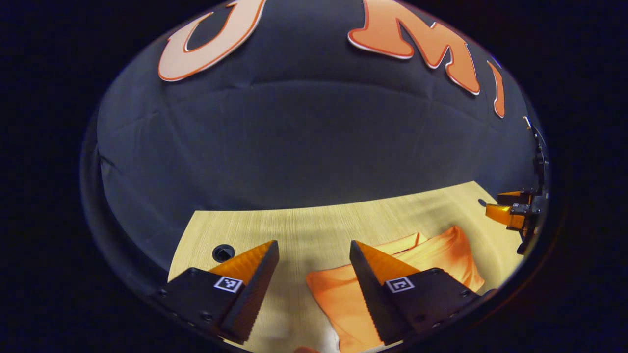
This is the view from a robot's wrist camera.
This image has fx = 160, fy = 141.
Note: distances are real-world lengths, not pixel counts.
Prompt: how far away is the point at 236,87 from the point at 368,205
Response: about 16.4 inches

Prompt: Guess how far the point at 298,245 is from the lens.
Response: about 11.7 inches

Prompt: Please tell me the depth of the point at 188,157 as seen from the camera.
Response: about 10.2 inches

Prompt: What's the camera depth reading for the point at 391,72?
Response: about 7.1 inches

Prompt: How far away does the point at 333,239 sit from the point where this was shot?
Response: about 12.2 inches

